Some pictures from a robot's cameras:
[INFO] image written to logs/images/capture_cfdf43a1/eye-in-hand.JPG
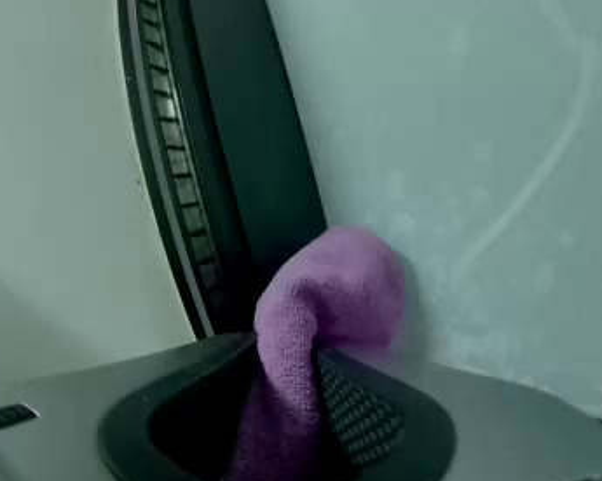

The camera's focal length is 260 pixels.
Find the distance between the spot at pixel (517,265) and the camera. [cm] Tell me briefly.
Looks like 7.8 centimetres.
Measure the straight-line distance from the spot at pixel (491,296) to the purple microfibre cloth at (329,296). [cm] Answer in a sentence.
It comes to 6.6 centimetres.
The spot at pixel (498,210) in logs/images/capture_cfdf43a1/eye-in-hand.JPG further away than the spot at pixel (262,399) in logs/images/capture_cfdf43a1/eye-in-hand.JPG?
no
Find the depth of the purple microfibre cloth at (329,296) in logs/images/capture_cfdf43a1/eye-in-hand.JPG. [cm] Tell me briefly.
Maybe 11.5 centimetres.
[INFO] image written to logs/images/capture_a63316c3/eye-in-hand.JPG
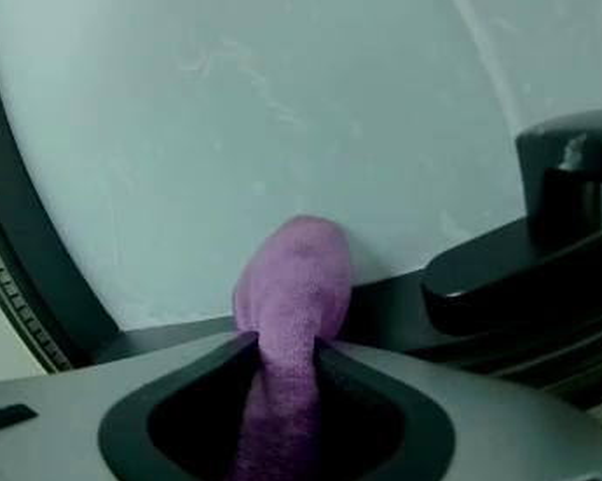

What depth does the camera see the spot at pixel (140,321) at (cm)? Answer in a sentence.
The camera is 24.6 centimetres from the spot at pixel (140,321).
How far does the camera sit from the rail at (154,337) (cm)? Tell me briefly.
Somewhere near 21.8 centimetres.
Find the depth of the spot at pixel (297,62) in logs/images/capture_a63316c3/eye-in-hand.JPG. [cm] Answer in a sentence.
I'd estimate 10.5 centimetres.
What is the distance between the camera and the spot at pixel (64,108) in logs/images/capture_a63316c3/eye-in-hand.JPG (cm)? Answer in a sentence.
The camera is 15.0 centimetres from the spot at pixel (64,108) in logs/images/capture_a63316c3/eye-in-hand.JPG.
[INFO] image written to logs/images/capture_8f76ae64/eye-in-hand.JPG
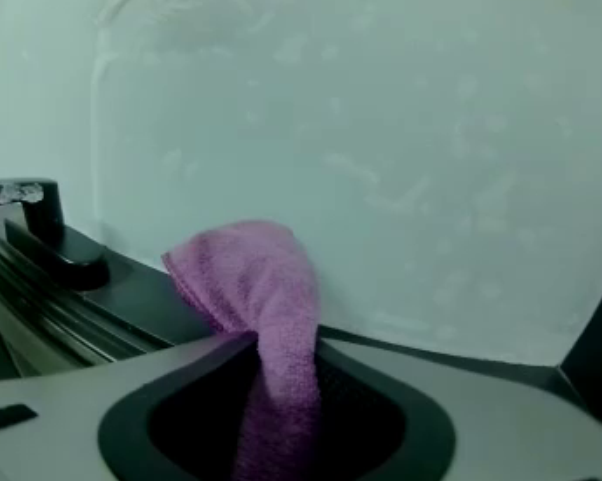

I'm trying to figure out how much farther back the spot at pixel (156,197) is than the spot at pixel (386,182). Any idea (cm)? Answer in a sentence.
My estimate is 2.8 centimetres.
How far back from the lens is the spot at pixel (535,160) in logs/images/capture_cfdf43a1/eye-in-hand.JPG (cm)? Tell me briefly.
Around 6.1 centimetres.
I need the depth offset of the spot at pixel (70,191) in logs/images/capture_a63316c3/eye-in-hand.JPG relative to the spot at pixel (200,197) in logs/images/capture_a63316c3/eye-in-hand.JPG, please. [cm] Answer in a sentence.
My estimate is 3.3 centimetres.
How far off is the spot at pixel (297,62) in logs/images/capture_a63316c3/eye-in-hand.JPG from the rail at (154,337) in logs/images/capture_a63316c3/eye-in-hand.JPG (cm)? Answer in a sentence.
It comes to 24.5 centimetres.
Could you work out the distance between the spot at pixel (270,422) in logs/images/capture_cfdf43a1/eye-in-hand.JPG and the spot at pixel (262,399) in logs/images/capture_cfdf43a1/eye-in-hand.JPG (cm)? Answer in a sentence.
The distance is about 1.3 centimetres.
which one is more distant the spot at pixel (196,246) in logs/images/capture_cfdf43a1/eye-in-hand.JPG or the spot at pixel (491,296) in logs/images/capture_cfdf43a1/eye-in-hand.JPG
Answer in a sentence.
I'd go with the spot at pixel (196,246) in logs/images/capture_cfdf43a1/eye-in-hand.JPG.
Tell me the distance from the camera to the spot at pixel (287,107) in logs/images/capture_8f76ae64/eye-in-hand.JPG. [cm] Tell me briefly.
Somewhere near 12.3 centimetres.
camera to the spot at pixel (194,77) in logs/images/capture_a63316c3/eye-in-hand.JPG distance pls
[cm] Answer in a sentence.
It's roughly 12.0 centimetres from the lens.
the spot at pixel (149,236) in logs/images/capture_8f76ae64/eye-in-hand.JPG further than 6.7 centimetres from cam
yes
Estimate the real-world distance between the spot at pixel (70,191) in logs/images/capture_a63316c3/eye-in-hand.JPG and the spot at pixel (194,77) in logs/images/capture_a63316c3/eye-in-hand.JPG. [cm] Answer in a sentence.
It comes to 17.2 centimetres.
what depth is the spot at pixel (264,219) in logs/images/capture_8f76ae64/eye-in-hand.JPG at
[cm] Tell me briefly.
Around 14.6 centimetres.
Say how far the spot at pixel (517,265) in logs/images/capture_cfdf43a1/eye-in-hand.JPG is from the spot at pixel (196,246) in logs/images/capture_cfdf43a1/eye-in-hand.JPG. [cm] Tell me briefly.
Close to 13.5 centimetres.
